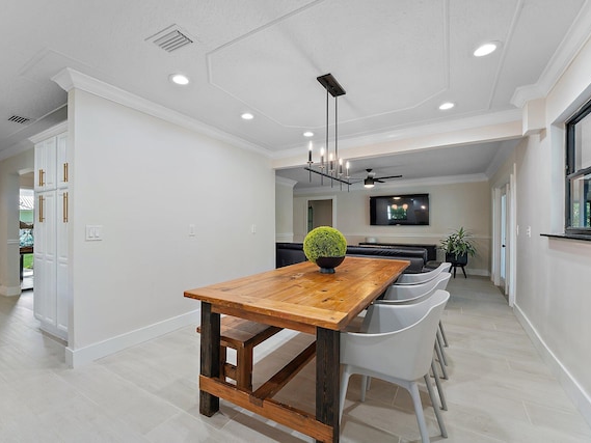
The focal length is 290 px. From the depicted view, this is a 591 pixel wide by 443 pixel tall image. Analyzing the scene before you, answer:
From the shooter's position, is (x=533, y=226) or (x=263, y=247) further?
(x=263, y=247)

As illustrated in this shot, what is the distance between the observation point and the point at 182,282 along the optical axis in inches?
128

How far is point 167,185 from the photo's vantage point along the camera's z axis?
308 centimetres

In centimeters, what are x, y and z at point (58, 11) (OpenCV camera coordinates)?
(-139, -123, 160)

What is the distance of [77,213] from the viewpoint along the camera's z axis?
90.8 inches

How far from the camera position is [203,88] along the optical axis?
261 cm

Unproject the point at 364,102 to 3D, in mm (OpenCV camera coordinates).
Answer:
(691, -1221, 2962)

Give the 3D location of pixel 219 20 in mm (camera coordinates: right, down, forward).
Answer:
(-472, -1241, 1738)

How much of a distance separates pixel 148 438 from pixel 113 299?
4.74 feet

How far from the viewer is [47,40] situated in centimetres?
186

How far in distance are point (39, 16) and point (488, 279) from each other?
7.79 m

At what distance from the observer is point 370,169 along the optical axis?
629cm

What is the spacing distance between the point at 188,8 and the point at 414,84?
6.44 feet

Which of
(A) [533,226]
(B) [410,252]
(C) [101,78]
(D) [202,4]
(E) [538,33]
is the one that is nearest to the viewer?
(D) [202,4]

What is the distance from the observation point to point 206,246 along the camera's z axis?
11.7 ft

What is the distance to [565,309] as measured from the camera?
2.24 meters

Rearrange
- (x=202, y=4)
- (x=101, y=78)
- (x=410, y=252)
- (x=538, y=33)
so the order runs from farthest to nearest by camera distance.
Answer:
(x=410, y=252) > (x=101, y=78) > (x=538, y=33) > (x=202, y=4)

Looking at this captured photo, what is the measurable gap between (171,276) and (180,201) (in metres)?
0.85

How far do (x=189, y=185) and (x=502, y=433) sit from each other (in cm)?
336

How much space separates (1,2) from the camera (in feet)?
4.97

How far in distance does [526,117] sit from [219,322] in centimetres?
331

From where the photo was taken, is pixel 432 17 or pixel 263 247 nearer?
pixel 432 17

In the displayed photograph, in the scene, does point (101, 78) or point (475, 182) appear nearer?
point (101, 78)
